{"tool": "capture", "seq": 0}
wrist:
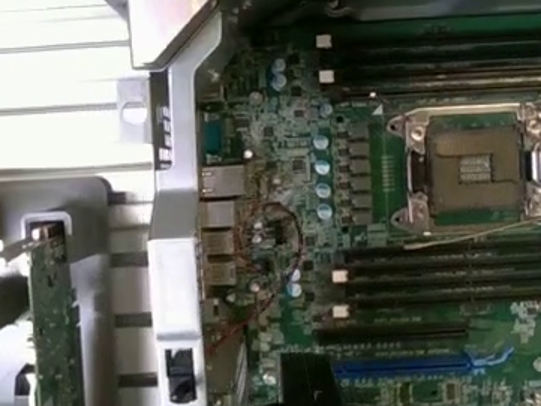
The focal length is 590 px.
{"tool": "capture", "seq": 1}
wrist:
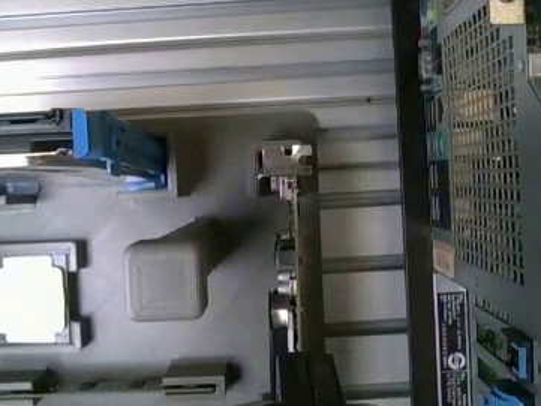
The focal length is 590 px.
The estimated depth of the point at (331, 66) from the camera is 36 cm.
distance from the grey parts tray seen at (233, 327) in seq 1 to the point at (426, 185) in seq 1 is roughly 14 cm
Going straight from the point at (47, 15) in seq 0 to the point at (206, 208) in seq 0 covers 17 cm.
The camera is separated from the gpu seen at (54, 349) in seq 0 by 32 cm.
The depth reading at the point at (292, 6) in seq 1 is 36 cm.
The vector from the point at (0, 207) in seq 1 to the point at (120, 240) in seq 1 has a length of 7 cm.
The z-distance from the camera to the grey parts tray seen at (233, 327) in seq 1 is 36 cm.
